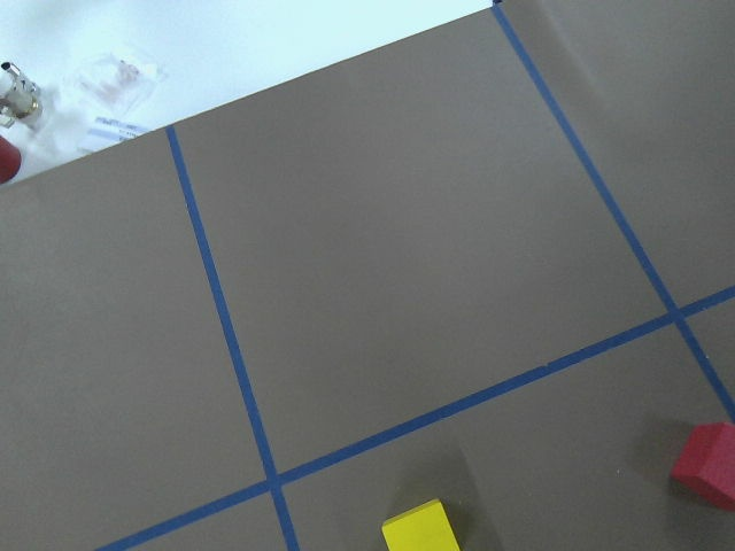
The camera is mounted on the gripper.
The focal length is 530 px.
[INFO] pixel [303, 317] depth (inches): 20.8
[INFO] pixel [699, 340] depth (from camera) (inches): 19.5
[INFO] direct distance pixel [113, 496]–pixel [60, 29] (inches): 25.8
